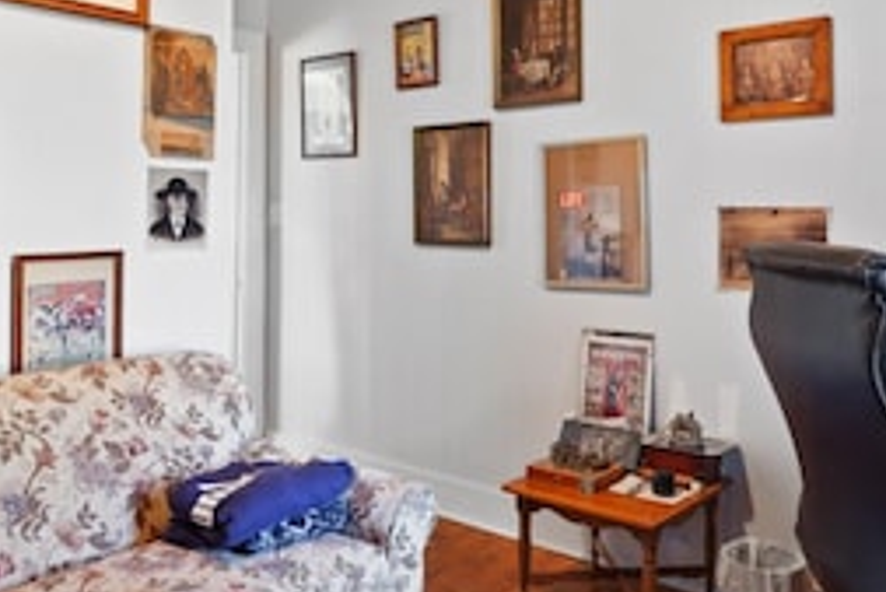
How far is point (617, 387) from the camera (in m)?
3.02
